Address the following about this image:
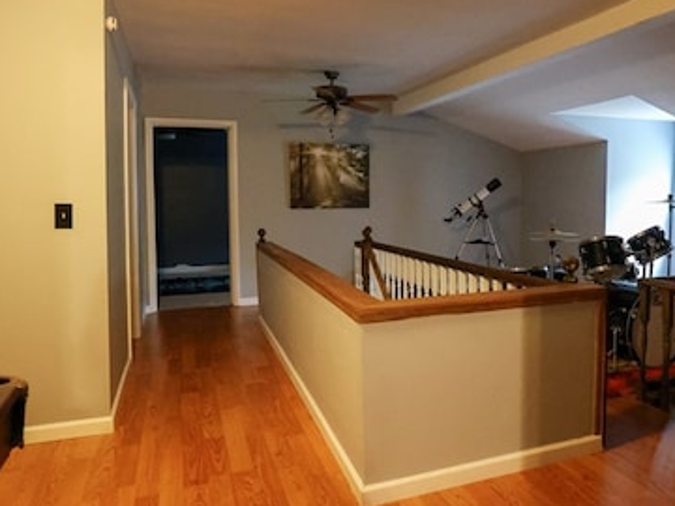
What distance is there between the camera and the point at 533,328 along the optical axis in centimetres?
211

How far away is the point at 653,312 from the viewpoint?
3.70 m

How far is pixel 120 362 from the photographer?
3.30 meters

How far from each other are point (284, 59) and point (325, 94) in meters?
0.46

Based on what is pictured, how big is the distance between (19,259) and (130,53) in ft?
6.84

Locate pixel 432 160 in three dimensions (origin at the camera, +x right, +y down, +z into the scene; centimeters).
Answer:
(114, -111, 620)

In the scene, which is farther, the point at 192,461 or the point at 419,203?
the point at 419,203

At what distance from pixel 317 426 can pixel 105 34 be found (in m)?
2.10

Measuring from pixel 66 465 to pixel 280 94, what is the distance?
13.1 feet

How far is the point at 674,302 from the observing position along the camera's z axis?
304 cm

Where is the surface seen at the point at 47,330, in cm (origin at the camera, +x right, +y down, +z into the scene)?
(-129, 34, 257)

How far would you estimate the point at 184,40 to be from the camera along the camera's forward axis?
3646 mm

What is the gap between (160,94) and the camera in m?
5.27

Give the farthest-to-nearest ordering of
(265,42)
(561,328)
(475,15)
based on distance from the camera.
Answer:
(265,42)
(475,15)
(561,328)

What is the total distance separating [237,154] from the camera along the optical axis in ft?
18.2

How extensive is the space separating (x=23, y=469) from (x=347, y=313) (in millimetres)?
1500

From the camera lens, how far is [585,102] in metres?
4.54

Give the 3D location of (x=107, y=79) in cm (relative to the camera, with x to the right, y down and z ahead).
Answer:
(-110, -85, 267)

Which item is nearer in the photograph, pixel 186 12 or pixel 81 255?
pixel 81 255

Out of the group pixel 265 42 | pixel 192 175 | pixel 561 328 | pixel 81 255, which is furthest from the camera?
pixel 192 175

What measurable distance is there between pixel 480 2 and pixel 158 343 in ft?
10.9

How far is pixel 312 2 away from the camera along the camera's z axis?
286 cm

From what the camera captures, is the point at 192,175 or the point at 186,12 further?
the point at 192,175
